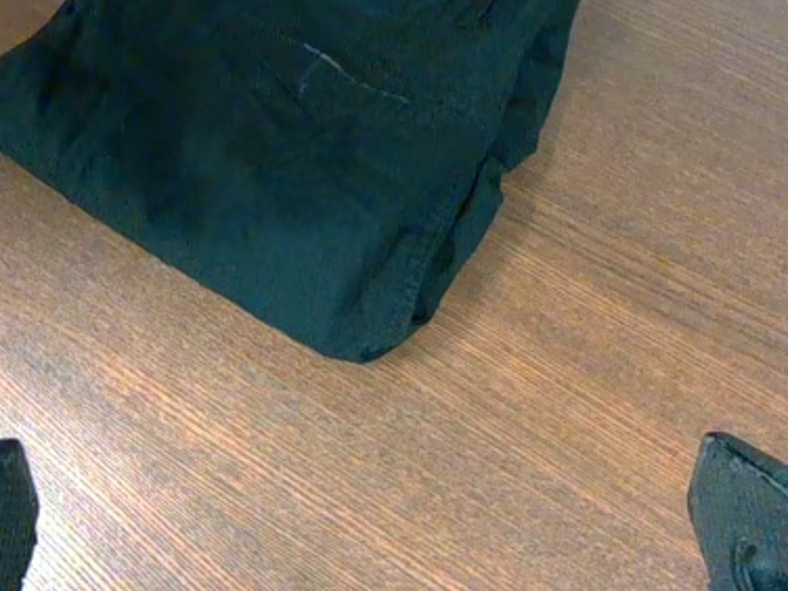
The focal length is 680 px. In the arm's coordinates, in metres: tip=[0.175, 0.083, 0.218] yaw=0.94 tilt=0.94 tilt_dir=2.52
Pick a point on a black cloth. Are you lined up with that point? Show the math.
Black cloth: pixel (275, 97)
Spot straight below the gripper: (370, 552)
Offset right in the image ≈ -0.055 m
Offset up in the image ≈ 0.228 m
Image right, in the arm's axes = (cos(yaw), sin(yaw)) = (cos(0.94), sin(0.94)) = (0.590, 0.808)
Image up, in the arm's axes = (-sin(yaw), cos(yaw)) = (-0.808, 0.590)
Move = offset right × image right + offset up × image up = -0.055 × (0.590, 0.808) + 0.228 × (-0.808, 0.590) = (-0.217, 0.090) m
Target = tip + move = (0.175, 0.083) + (-0.217, 0.090) = (-0.042, 0.173) m
Length of the move = √((-0.217)² + 0.090²) = 0.235 m
Lined up (within 0.02 m)? 0.235 ≥ 0.02, so no
